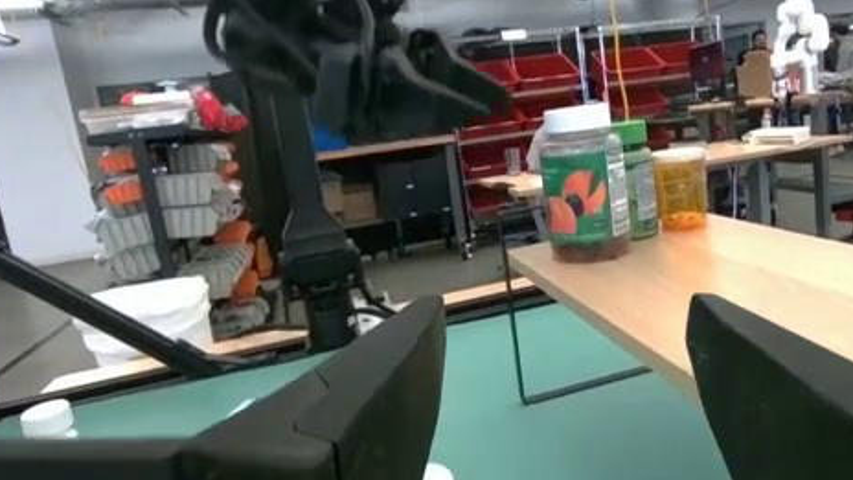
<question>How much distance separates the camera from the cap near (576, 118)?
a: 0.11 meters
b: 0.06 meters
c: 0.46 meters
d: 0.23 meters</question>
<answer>c</answer>
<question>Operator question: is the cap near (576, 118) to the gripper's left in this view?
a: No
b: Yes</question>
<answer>a</answer>
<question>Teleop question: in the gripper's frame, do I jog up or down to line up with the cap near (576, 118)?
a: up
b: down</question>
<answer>b</answer>
